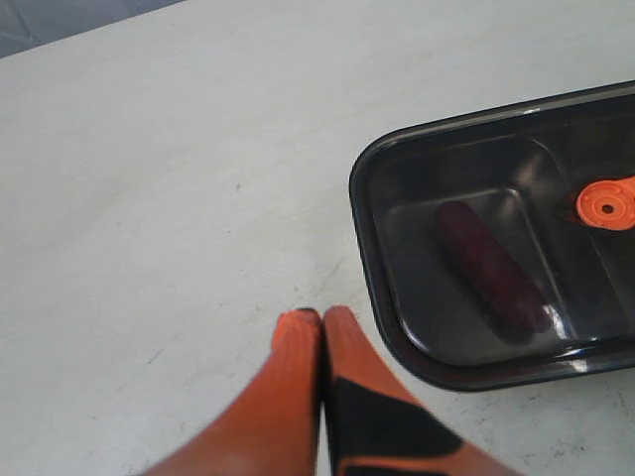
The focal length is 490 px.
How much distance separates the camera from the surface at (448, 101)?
I'd say 38.9 cm.
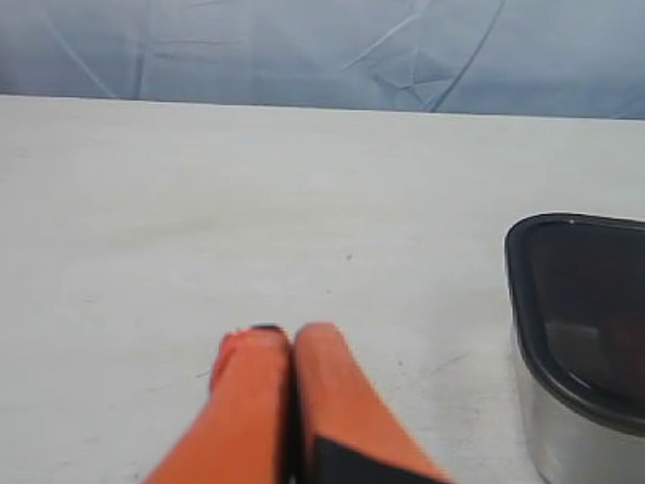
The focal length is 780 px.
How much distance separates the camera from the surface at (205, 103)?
I'd say 74.6 cm.
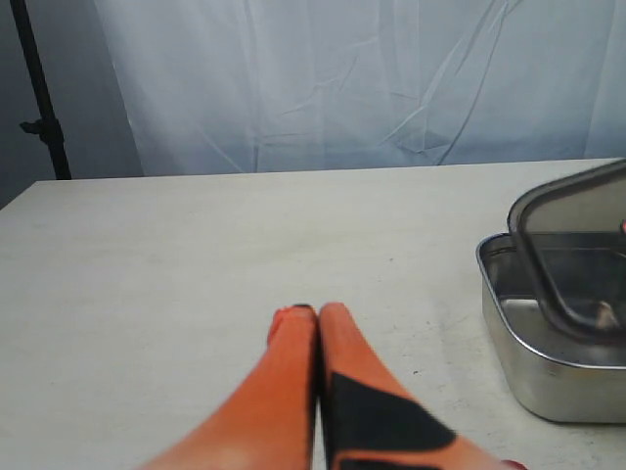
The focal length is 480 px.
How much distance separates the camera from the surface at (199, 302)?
I'd say 43.8 cm.
